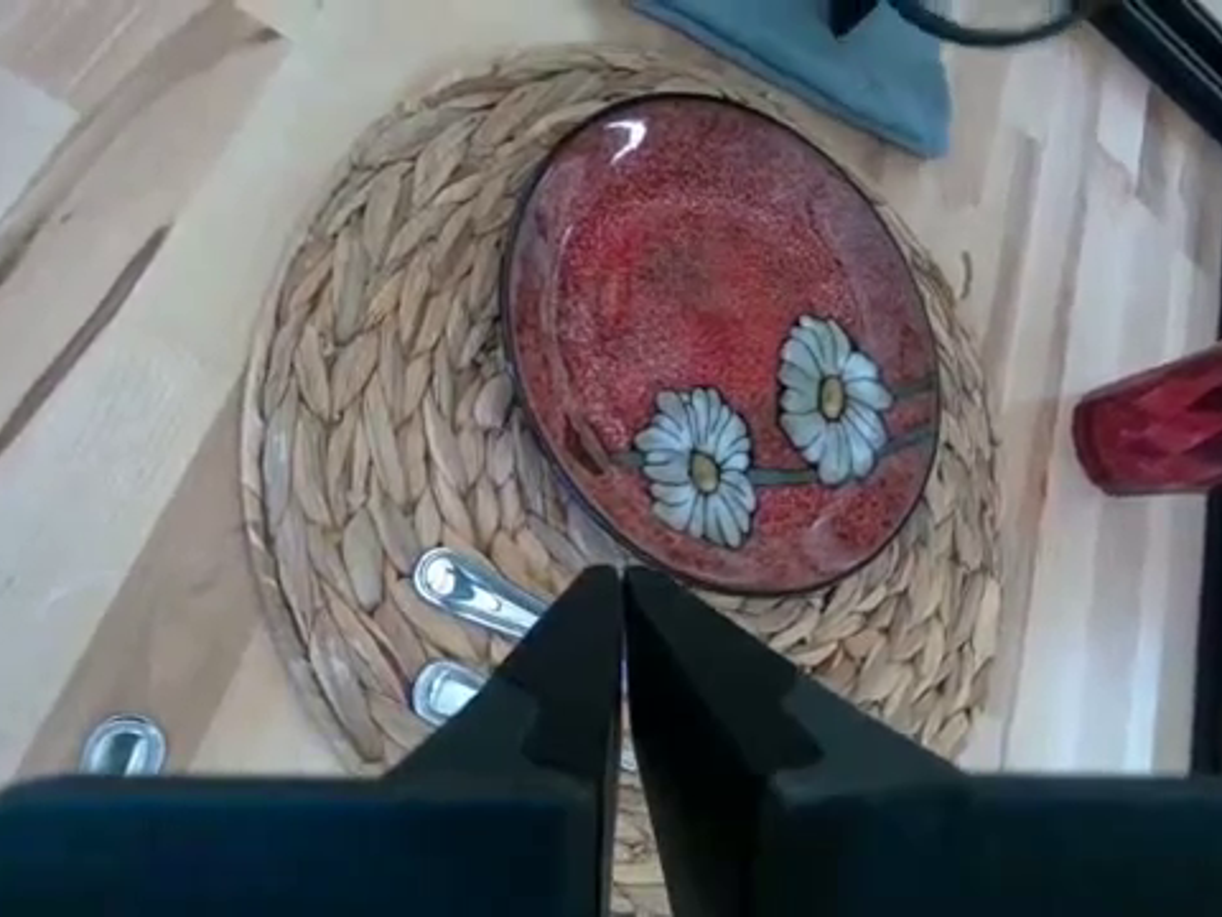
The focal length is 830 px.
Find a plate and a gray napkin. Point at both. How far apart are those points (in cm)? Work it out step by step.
Plate: pixel (719, 327), depth ≈ 34.7 cm
Gray napkin: pixel (871, 77), depth ≈ 43.0 cm
Difference in the image plane ≈ 17.4 cm
Depth difference = 43.0 - 34.7 = 8.3 cm
Straight-line distance = √(difference in the image plane² + depth difference²) = √(17.4² + 8.3²) = 19.3 cm
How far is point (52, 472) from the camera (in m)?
0.254
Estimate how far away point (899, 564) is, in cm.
37.9
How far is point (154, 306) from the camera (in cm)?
27.5
